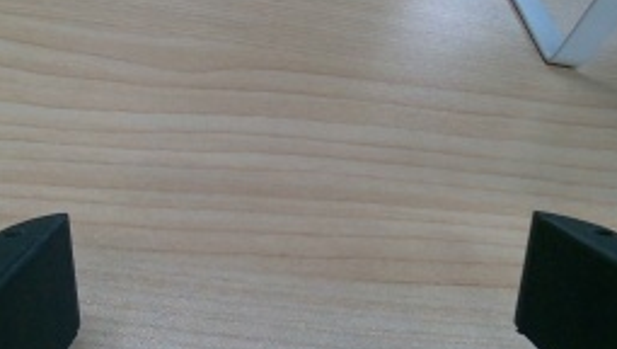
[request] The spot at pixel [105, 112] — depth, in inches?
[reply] 8.0 inches.
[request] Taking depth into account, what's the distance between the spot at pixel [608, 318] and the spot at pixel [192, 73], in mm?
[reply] 185 millimetres.
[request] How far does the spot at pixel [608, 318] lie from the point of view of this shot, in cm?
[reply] 8.8 centimetres.
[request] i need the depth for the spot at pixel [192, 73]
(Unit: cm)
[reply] 23.0 centimetres.
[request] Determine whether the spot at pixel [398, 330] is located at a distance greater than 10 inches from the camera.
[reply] No.
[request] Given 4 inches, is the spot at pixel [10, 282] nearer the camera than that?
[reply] Yes.
